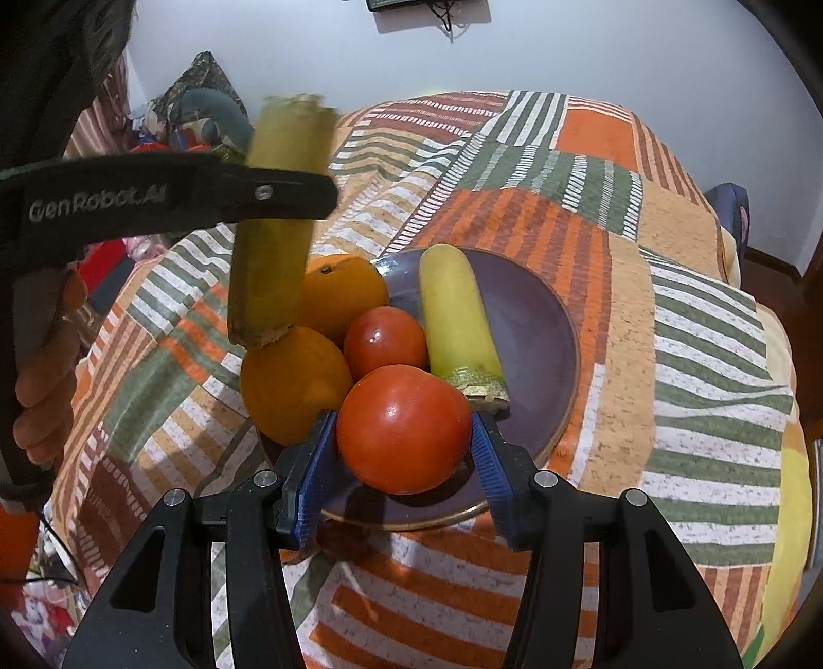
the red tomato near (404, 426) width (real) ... 5 cm
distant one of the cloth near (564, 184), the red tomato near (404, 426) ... the cloth
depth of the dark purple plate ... 17 cm
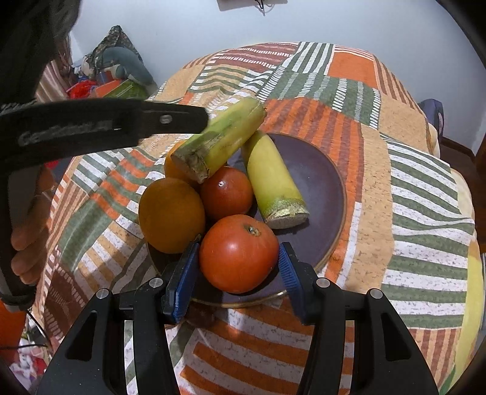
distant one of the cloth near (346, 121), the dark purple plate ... the cloth
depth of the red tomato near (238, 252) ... 10 cm
